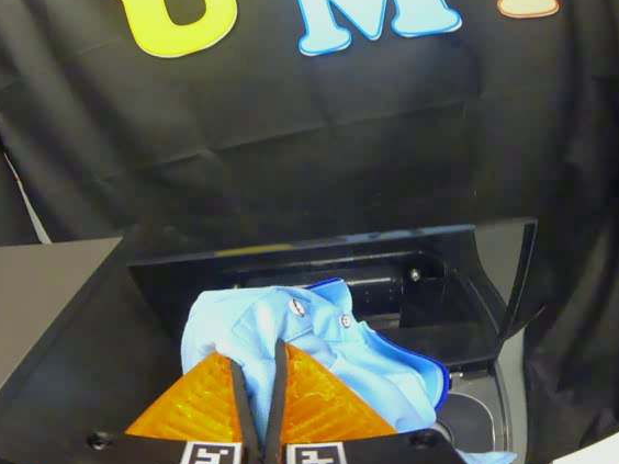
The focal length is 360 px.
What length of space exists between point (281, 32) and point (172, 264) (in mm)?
642

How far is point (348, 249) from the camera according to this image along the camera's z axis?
29.6 centimetres

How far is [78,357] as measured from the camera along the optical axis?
259 millimetres

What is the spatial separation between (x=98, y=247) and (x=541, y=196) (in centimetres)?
95.3

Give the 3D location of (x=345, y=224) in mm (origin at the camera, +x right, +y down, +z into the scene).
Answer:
(90, -21, 901)

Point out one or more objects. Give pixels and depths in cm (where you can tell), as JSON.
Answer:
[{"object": "light blue shirt", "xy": [324, 343]}, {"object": "drum", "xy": [472, 419], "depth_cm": 32.4}, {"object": "black cloth wall", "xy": [258, 124], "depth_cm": 79.2}]

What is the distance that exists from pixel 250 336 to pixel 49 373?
0.752 ft

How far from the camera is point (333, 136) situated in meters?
0.785

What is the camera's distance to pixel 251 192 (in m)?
0.887

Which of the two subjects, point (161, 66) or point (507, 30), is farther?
point (161, 66)

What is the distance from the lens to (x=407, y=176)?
2.654 ft

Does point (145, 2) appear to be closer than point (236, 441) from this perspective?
No

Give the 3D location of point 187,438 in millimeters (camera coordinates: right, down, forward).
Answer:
(-30, 63, 76)

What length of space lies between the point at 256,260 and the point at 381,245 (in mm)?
107

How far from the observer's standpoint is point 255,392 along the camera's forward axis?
0.107 metres

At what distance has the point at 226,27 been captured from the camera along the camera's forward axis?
0.671 metres

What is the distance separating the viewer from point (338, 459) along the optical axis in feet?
0.215

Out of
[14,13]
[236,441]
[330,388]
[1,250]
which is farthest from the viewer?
[14,13]
